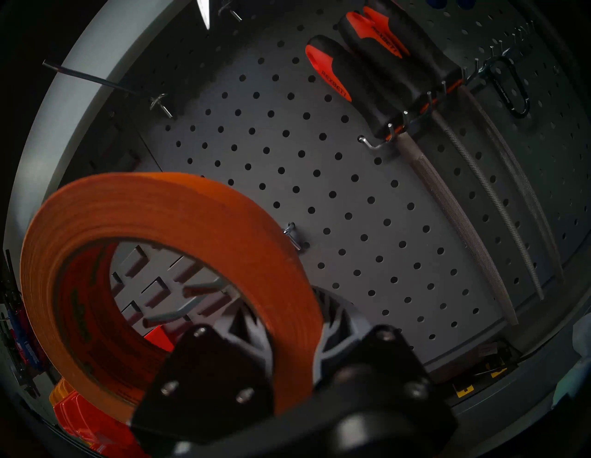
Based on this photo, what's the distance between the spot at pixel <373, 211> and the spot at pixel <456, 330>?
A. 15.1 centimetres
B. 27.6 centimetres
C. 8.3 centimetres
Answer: A
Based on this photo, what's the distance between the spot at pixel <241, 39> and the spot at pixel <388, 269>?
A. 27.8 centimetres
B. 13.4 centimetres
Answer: A
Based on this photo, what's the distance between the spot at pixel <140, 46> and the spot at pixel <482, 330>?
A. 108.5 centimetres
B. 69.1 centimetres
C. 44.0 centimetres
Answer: B
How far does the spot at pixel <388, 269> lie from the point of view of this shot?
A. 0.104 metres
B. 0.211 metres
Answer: B
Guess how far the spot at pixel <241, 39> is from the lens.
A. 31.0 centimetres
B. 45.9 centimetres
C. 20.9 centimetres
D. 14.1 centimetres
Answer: C
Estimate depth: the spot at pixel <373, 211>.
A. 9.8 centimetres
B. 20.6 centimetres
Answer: B
